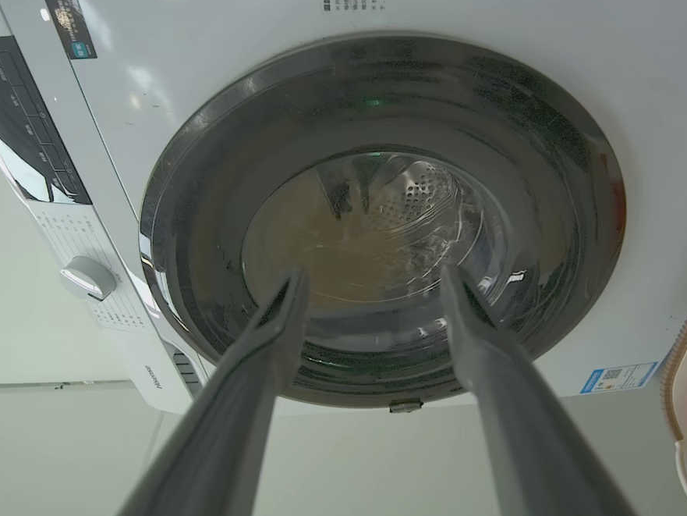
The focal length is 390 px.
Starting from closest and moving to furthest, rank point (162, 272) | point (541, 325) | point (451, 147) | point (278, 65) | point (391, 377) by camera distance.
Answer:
point (278, 65) → point (451, 147) → point (162, 272) → point (541, 325) → point (391, 377)

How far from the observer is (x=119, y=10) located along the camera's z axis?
29.2 cm

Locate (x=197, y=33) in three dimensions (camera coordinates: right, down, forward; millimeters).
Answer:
(-112, -173, 297)

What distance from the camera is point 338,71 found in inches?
10.61

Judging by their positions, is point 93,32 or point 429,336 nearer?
point 93,32

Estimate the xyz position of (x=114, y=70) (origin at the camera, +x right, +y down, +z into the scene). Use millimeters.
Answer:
(-188, -154, 319)

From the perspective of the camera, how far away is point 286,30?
294 mm

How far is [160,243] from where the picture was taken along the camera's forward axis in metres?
0.374

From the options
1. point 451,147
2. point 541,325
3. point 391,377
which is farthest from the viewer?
point 391,377

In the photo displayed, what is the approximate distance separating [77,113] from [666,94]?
0.537 meters

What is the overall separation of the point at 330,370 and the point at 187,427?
1.588 feet

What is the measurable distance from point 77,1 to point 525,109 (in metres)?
0.354

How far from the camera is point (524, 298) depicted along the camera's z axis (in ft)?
1.467

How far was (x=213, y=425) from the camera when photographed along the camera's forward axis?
70 mm

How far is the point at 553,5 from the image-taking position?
0.926ft

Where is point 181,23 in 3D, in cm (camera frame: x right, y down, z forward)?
(-12.4, -17.9, 29.3)

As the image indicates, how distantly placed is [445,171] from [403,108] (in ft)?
0.414

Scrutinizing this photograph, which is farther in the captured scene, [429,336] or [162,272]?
[429,336]

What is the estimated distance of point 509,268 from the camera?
43.8 cm

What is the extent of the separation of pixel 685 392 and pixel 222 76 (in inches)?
23.91

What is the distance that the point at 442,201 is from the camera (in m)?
0.432

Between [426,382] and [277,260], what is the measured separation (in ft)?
0.913

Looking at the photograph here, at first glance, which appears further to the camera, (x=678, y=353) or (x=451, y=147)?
(x=678, y=353)
